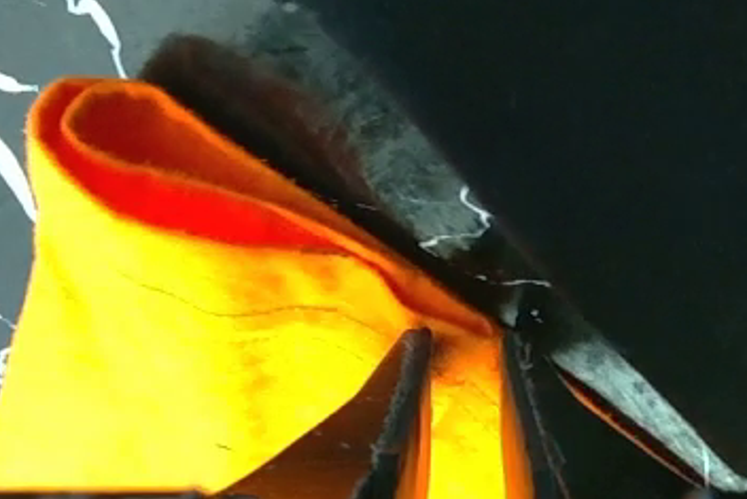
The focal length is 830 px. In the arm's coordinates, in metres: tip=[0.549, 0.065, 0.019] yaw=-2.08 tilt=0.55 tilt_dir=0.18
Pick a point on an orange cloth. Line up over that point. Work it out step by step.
Orange cloth: pixel (206, 311)
Spot straight below the gripper: (467, 347)
Offset right in the picture ~ -0.045 m
Offset up in the picture ~ 0.006 m
Picture right, in the arm's axes = (cos(yaw), sin(yaw)) = (cos(-2.08), sin(-2.08)) = (-0.487, -0.873)
Picture up, in the arm's axes = (-sin(yaw), cos(yaw)) = (0.873, -0.487)
Move = offset right * picture right + offset up * picture up = -0.045 * (-0.487, -0.873) + 0.006 * (0.873, -0.487) = (0.027, 0.036) m
New position = tip + move = (0.549, 0.065) + (0.027, 0.036) = (0.576, 0.101) m
Length of the move = sqrt(0.027**2 + 0.036**2) = 0.045 m
Lined up to begin with (within 0.02 m)? 0.045 >= 0.02, so no
